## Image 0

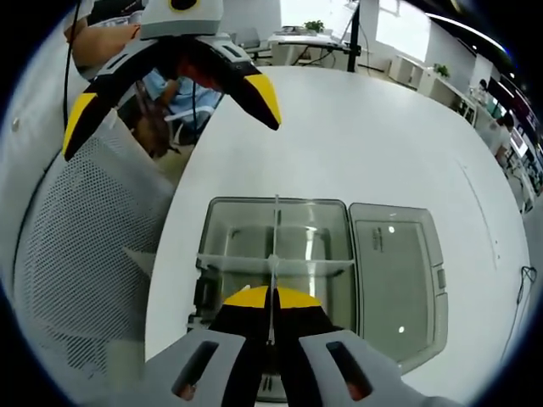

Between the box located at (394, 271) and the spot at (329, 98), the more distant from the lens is the spot at (329, 98).
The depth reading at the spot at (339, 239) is 14.6 centimetres.
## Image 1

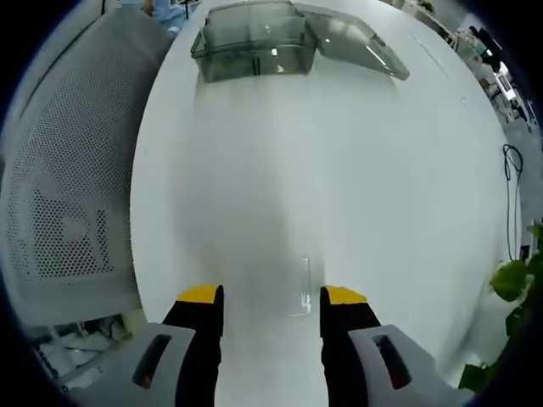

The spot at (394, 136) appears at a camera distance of 14.4 centimetres.
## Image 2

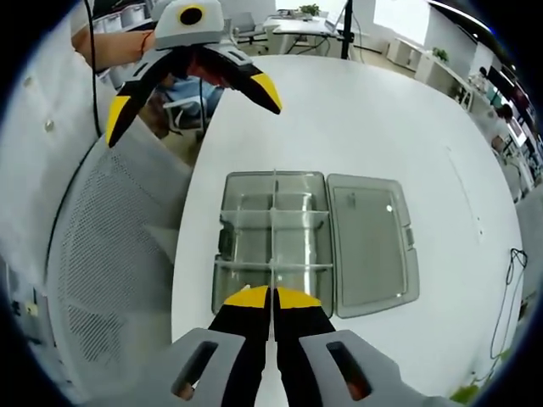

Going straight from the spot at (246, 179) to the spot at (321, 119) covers 21.1 centimetres.
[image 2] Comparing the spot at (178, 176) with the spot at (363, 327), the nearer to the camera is the spot at (363, 327).
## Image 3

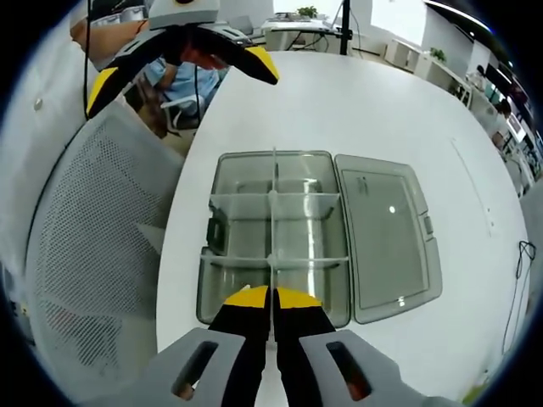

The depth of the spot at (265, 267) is 16.6 centimetres.
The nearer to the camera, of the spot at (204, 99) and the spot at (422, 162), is the spot at (422, 162).
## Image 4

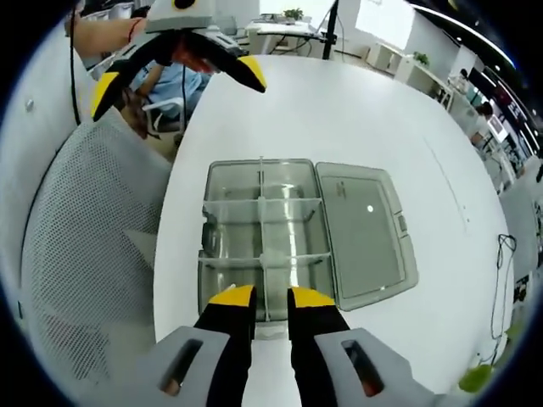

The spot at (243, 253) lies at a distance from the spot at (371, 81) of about 70.0 centimetres.
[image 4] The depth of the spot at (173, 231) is 19.9 centimetres.
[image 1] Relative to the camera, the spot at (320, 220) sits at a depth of 13.5 centimetres.
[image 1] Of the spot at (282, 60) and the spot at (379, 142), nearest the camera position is the spot at (282, 60).
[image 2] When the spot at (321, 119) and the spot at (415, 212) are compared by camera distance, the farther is the spot at (321, 119).
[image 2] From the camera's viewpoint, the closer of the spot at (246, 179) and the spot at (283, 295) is the spot at (283, 295).
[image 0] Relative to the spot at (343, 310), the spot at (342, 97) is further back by 23.2 centimetres.
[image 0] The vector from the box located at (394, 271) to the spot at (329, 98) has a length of 37.4 centimetres.
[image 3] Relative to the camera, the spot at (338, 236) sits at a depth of 15.1 centimetres.
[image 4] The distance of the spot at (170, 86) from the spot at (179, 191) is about 85.5 centimetres.
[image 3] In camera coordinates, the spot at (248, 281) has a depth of 16.3 centimetres.
